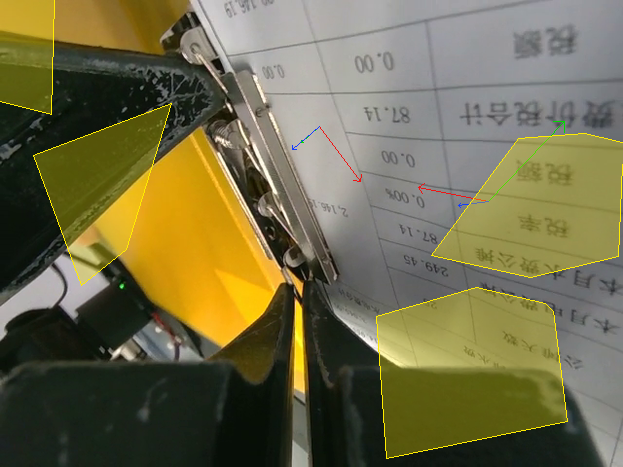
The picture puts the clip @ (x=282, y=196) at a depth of 11.7 centimeters.
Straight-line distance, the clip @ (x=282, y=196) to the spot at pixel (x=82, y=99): 5.7 centimeters.
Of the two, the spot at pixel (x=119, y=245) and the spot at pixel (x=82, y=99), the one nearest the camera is the spot at pixel (x=82, y=99).
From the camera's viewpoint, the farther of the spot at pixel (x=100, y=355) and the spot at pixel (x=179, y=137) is the spot at pixel (x=100, y=355).
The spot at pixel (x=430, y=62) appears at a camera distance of 6.3 centimeters.
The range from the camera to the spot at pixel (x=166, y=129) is 10.2 centimeters.
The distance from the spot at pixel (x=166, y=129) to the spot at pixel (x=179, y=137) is 0.4 centimeters.
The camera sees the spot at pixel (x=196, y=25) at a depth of 10.0 centimeters.
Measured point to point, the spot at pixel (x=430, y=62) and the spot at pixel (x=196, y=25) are 6.8 centimeters apart.
